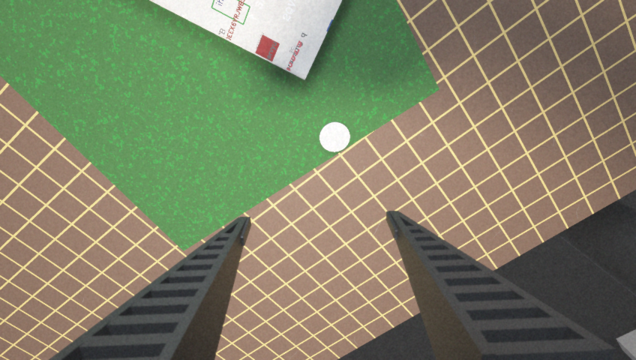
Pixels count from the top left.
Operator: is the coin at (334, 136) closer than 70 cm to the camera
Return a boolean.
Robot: true
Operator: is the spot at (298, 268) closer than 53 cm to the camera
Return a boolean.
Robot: true
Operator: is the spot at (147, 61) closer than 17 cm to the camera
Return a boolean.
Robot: false
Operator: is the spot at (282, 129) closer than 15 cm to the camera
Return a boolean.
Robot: false
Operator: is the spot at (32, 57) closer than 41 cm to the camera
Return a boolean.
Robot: true
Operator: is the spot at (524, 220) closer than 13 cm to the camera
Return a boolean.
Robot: false
